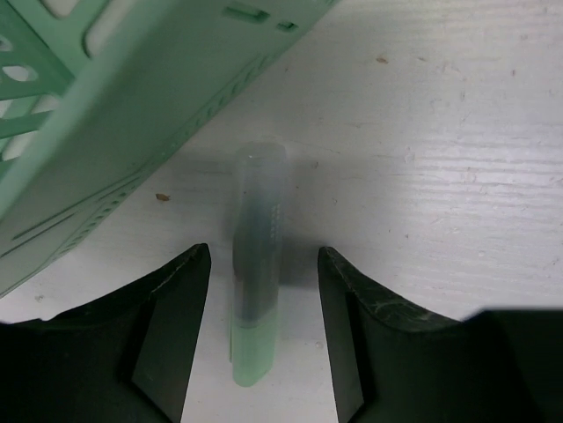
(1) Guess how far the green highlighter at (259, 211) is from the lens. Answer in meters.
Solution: Maybe 0.144 meters.
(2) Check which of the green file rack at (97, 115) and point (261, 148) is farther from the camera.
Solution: Point (261, 148) lies farther out.
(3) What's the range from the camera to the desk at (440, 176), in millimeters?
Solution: 127 millimeters.
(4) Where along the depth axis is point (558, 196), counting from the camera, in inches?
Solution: It's about 4.7 inches away.
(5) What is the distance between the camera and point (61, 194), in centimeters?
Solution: Somewhere near 7.9 centimeters.
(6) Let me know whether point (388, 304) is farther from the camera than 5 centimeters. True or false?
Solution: True.
